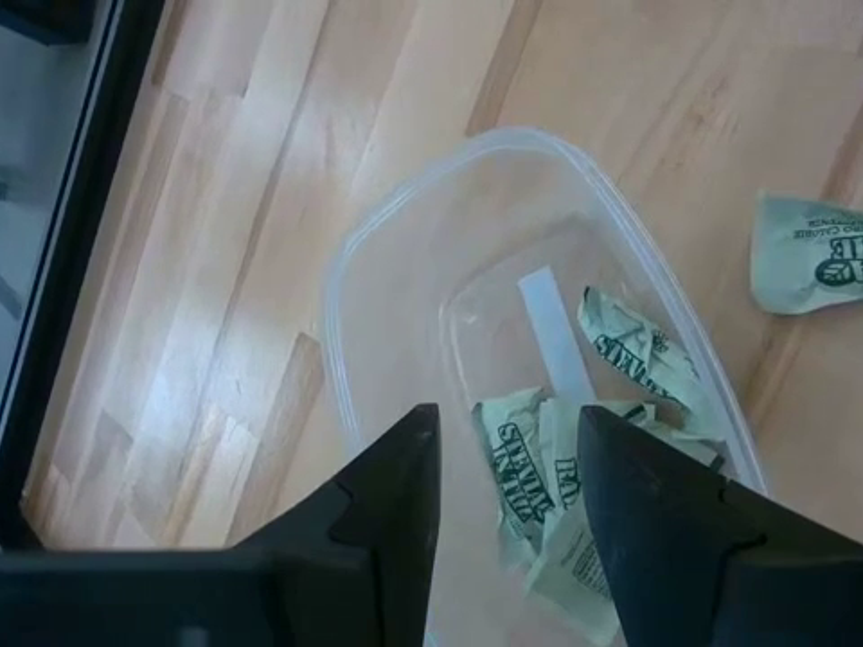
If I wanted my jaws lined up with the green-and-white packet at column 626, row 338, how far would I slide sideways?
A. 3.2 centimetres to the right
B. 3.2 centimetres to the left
A
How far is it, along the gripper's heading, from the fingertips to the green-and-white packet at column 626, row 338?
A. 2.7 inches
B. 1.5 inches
B
